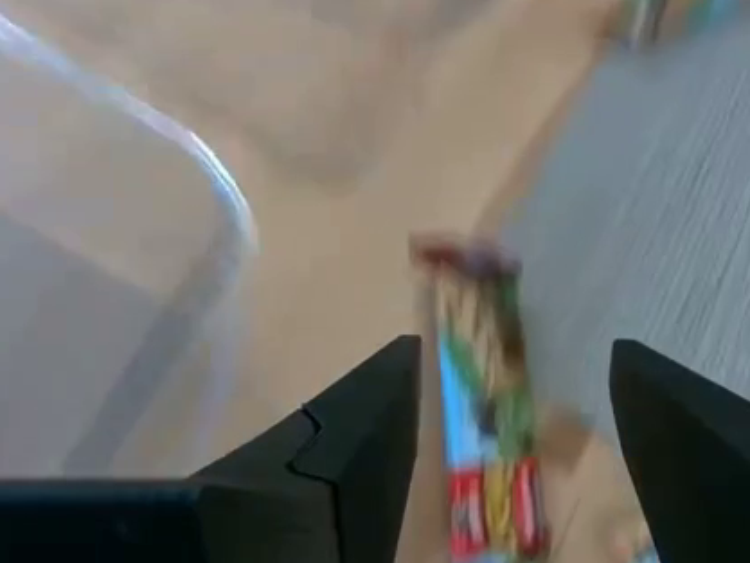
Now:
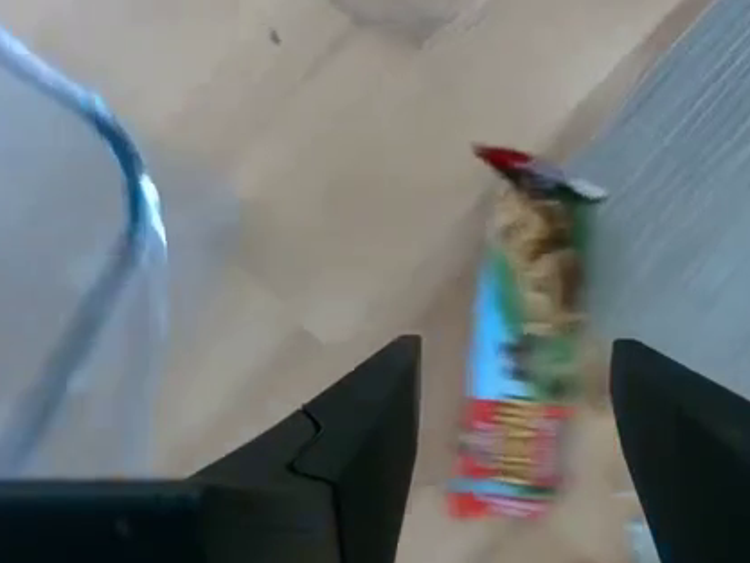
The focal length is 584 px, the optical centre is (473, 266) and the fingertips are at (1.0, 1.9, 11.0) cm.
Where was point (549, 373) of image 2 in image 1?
[514, 428]
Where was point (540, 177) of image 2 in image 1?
[469, 264]
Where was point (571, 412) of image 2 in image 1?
[540, 465]
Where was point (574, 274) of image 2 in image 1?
[513, 339]
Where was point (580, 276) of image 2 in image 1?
[518, 340]
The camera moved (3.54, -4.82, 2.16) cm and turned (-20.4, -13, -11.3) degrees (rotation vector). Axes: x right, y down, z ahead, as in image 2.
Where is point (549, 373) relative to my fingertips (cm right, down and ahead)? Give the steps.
Same point in image 1: (514, 428)
Lens distortion: small
Corrected for the turn = (514, 428) rotated by (20.4, 13, 11.3) degrees = (636, 237)
Disparity in y = 237 - 373 = -136 px
Pixels from centre = 237 - 266 = -29 px
Depth = (focal length · move down - pixels from centre · move ahead) / disparity = (584 · (-4.82) - (-29) · 2.16) / (-136) = (-2814.88 - (-62.64)) / (-136) = -2752.24 / (-136) = 20.2 cm
Right of the camera = (x - centre x) · depth / focal length = (549 - 473) · 20.2 / 584 = 2.6 cm
Down from the camera = (y - centre y) · depth / focal length = (373 - 266) · 20.2 / 584 = 3.7 cm
Offset = (right, down, depth) - fingertips = (2.6, 3.7, 20.2) - (1.0, 1.9, 11.0) = (1.6, 1.8, 9.2) cm
Between the fingers? no
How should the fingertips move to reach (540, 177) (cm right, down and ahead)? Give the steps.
Same point in image 1: (469, 264)
Lens distortion: small
Corrected for the turn = (469, 264) rotated by (20.4, 13, 11.3) degrees = (631, 57)
Disparity in y = 57 - 177 = -120 px
Pixels from centre = 57 - 266 = -209 px
Depth = (focal length · move down - pixels from centre · move ahead) / disparity = (584 · (-4.82) - (-209) · 2.16) / (-120) = (-2814.88 - (-451.44)) / (-120) = -2363.44 / (-120) = 19.7 cm
Right of the camera = (x - centre x) · depth / focal length = (540 - 473) · 19.7 / 584 = 2.3 cm
Down from the camera = (y - centre y) · depth / focal length = (177 - 266) · 19.7 / 584 = -3.0 cm
Offset = (right, down, depth) - fingertips = (2.3, -3.0, 19.7) - (1.0, 1.9, 11.0) = (1.3, -4.9, 8.7) cm
Between the fingers? no
